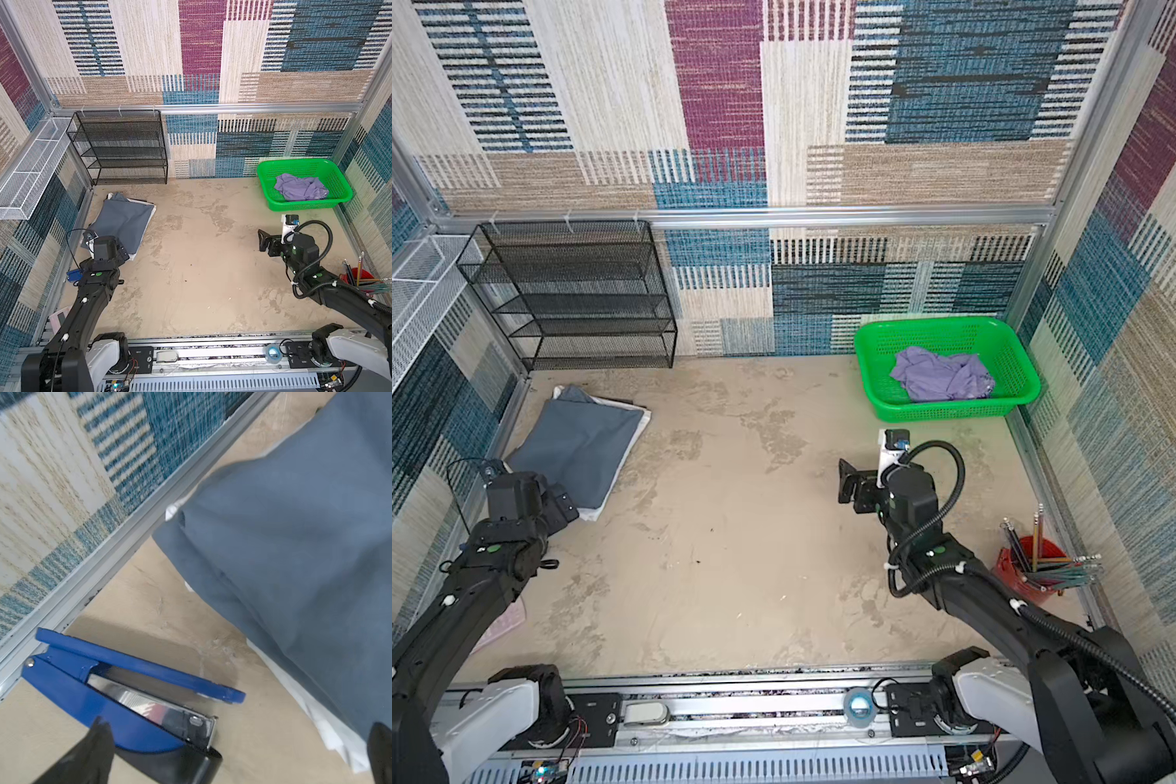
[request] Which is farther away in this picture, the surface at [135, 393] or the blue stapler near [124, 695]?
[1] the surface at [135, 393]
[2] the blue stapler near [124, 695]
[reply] 1
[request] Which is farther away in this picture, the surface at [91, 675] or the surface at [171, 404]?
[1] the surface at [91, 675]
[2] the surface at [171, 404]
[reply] 2
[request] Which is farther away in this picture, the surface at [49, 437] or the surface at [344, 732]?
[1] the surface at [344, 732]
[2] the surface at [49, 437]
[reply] 2
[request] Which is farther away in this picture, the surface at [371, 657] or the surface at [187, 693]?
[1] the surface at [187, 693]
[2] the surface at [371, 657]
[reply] 1
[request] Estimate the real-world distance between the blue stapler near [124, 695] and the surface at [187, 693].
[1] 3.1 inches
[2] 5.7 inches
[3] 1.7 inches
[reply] 3
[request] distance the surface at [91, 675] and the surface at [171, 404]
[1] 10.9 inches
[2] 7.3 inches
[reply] 1
